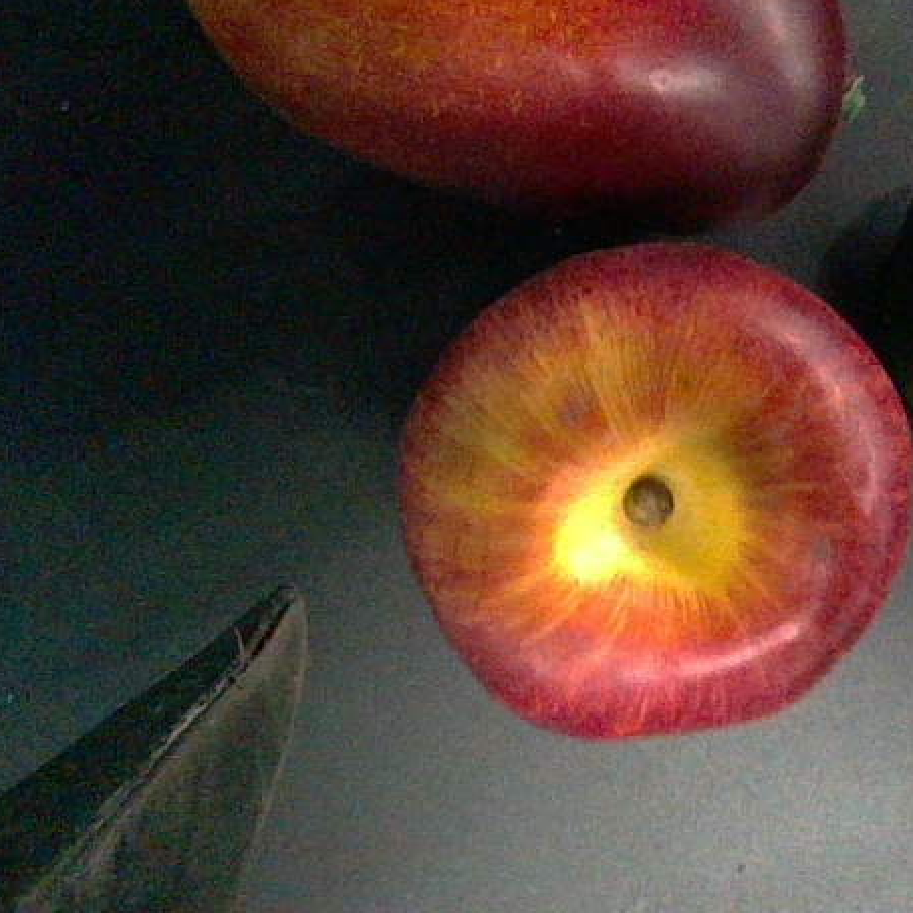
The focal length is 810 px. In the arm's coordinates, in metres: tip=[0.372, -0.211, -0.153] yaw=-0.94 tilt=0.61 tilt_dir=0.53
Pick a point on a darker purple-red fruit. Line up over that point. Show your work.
Darker purple-red fruit: at (531, 57)
Going straight down, the gripper lands at: (631, 618)
Offset right in the picture ≈ -0.014 m
Offset up in the picture ≈ 0.070 m
Picture right, in the arm's axes = (cos(yaw), sin(yaw)) = (cos(-0.94), sin(-0.94)) = (0.590, -0.808)
Picture up, in the arm's axes = (-sin(yaw), cos(yaw)) = (0.808, 0.590)
Move = offset right × picture right + offset up × picture up = -0.014 × (0.590, -0.808) + 0.070 × (0.808, 0.590) = (0.048, 0.053) m
Target = tip + move = (0.372, -0.211) + (0.048, 0.053) = (0.420, -0.158) m
Distance to move = √(0.048² + 0.053²) = 0.072 m
Already lined up (within 0.02 m)? 0.072 ≥ 0.02, so no
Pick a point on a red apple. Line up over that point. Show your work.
Red apple: at (654, 486)
Going straight down, the gripper lands at: (631, 618)
Offset right in the picture ≈ 0.002 m
Offset up in the picture ≈ 0.016 m
Picture right, in the arm's axes = (cos(yaw), sin(yaw)) = (cos(-0.94), sin(-0.94)) = (0.590, -0.808)
Picture up, in the arm's axes = (-sin(yaw), cos(yaw)) = (0.808, 0.590)
Move = offset right × picture right + offset up × picture up = 0.002 × (0.590, -0.808) + 0.016 × (0.808, 0.590) = (0.014, 0.008) m
Target = tip + move = (0.372, -0.211) + (0.014, 0.008) = (0.386, -0.203) m
Distance to move = √(0.014² + 0.008²) = 0.016 m
Already lined up (within 0.02 m)? 0.016 < 0.02, so yes
